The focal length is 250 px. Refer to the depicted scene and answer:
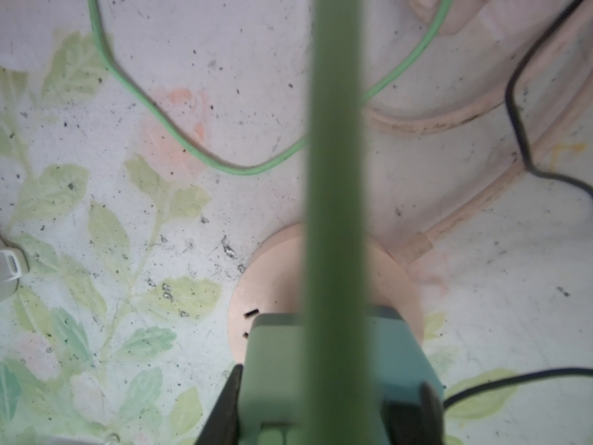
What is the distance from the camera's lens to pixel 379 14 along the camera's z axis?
0.126m

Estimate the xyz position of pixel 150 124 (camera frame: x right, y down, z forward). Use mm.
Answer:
(-83, -51, 139)

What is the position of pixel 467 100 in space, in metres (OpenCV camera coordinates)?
(0.084, -0.056, 0.131)

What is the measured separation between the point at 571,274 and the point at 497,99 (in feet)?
0.328

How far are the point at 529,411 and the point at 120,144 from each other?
296 millimetres

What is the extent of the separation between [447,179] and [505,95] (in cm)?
4.3

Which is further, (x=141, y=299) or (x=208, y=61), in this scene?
(x=141, y=299)

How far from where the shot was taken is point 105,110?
0.455 feet

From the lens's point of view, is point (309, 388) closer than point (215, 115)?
Yes

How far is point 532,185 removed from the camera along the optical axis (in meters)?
0.137

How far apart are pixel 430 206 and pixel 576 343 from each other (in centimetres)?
11.8

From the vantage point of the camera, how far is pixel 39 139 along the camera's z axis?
0.469 feet

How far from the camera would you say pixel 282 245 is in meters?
0.119

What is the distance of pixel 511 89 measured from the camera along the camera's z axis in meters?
0.130

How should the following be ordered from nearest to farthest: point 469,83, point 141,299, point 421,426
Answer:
point 421,426
point 469,83
point 141,299

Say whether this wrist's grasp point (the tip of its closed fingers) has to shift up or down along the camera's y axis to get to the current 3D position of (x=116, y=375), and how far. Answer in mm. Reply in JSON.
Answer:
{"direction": "down", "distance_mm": 51}

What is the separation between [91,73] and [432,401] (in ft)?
0.687

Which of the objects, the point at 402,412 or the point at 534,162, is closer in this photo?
the point at 402,412

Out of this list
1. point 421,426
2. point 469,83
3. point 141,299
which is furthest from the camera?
point 141,299

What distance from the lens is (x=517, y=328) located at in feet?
0.498

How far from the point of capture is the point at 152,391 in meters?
0.172

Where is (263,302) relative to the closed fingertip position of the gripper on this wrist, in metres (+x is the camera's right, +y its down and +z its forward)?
(-0.011, -0.017, 0.033)

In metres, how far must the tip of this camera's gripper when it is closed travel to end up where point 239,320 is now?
0.043

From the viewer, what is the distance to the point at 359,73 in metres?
0.131

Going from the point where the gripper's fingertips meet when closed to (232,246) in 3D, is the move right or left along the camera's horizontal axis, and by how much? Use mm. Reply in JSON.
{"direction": "left", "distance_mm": 33}

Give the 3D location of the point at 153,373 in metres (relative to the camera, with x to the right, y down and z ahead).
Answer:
(-0.104, 0.102, 0.170)

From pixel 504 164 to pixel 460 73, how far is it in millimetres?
49
